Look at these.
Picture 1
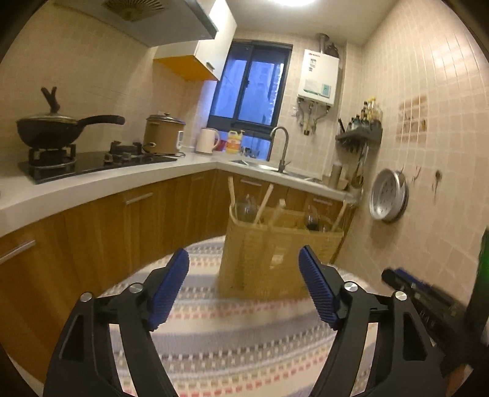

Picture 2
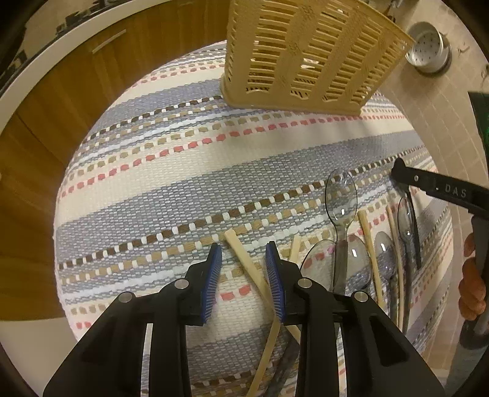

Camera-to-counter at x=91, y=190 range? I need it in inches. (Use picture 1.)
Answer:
Somewhere near 14.0 in.
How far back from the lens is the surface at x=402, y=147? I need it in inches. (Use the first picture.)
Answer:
It's about 27.3 in away.
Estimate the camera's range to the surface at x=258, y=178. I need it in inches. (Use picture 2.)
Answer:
About 6.1 in.
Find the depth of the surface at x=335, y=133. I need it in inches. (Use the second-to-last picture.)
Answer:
About 61.1 in from the camera.
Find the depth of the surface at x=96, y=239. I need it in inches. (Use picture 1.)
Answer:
Its depth is about 16.2 in.
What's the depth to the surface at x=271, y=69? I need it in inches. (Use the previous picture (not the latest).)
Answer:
The surface at x=271, y=69 sits about 63.3 in away.
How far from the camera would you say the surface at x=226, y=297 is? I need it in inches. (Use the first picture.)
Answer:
I'd say 11.4 in.
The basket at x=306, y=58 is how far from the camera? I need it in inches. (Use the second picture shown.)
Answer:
4.8 in from the camera.
